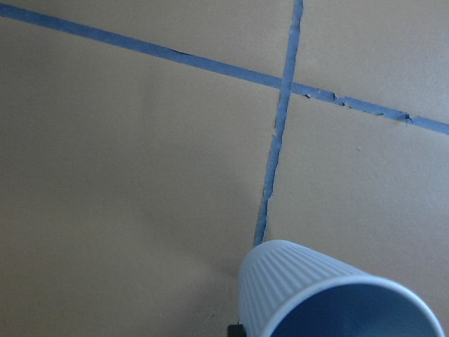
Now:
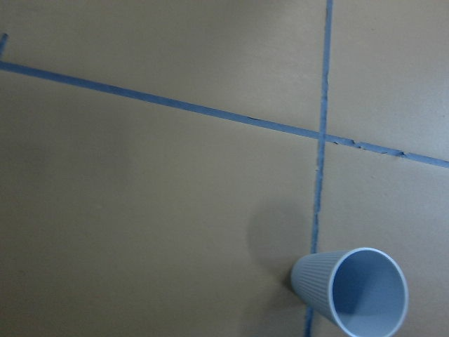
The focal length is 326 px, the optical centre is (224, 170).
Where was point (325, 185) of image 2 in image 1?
[285, 159]
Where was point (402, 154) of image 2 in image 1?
[406, 117]
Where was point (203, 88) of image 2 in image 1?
[101, 0]
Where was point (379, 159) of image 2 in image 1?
[370, 123]
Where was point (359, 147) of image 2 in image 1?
[342, 103]
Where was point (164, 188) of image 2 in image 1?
[26, 152]
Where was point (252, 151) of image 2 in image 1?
[174, 102]
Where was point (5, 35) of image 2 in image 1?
out of view
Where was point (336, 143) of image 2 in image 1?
[307, 97]
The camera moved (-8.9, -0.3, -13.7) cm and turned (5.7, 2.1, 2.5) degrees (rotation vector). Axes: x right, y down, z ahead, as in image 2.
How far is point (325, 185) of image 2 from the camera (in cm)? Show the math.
In image 1: (285, 159)
Lens distortion: small
Without the rotation = (285, 159) rotated by (-5.7, -2.1, -2.5) degrees = (273, 189)
Disparity in x = 273 - 325 = -52 px
Pixels from centre = 273 - 224 = 49 px
Depth = (focal length * move right - pixels from centre * move ahead) / disparity = (326 * (-8.9) - 49 * (-13.7)) / (-52) = (-2901.4 - (-671.3)) / (-52) = -2230.1 / (-52) = 42.9 cm
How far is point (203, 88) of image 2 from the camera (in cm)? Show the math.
In image 1: (101, 0)
Lens distortion: small
Without the rotation = (101, 0) rotated by (-5.7, -2.1, -2.5) degrees = (87, 43)
Disparity in x = 87 - 203 = -116 px
Pixels from centre = 87 - 224 = -137 px
Depth = (focal length * move right - pixels from centre * move ahead) / disparity = (326 * (-8.9) - (-137) * (-13.7)) / (-116) = (-2901.4 - 1876.9) / (-116) = -4778.3 / (-116) = 41.2 cm
